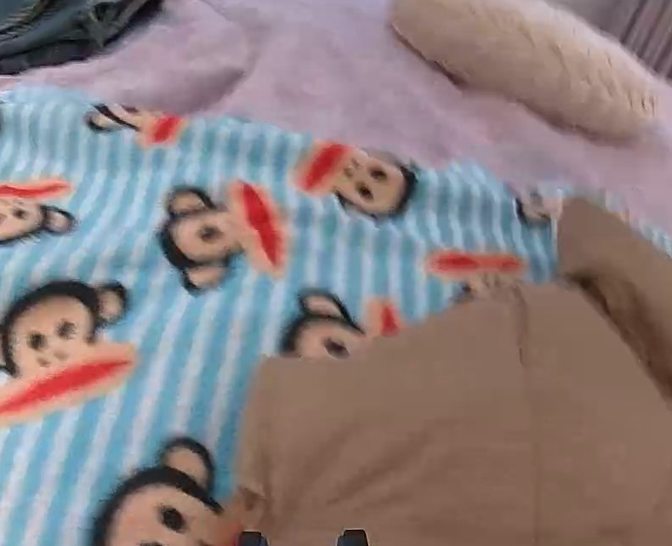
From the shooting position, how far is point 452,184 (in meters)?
0.346

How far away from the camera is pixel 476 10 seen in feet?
1.686

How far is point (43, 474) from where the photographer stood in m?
0.167

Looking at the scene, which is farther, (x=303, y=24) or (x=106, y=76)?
(x=303, y=24)

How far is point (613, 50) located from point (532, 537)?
60.7 cm

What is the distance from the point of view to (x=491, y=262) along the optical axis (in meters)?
0.313

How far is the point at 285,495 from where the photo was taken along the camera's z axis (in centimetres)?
15.5

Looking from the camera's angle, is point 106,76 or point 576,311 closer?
point 576,311

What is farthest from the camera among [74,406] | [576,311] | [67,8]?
[67,8]

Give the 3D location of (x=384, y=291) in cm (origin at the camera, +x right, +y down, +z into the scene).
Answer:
(2.6, 0.9, 27.6)

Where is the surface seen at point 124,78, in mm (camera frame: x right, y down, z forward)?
(-176, -180, 414)

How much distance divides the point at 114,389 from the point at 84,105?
0.205m

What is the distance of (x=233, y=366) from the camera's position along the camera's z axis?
0.732 feet

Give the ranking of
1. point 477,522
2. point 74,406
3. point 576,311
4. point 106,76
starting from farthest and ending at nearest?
point 106,76, point 576,311, point 74,406, point 477,522

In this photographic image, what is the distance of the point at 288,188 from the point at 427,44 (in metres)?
0.367

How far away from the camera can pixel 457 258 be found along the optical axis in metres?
0.308

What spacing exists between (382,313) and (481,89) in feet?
1.307

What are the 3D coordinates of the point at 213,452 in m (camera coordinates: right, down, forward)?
(-0.048, 0.069, 0.193)

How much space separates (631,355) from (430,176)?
171 mm

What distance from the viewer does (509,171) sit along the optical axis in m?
0.417

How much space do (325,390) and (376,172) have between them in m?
0.190

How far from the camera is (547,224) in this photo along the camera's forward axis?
1.147 feet

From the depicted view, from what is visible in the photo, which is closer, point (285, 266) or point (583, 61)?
point (285, 266)
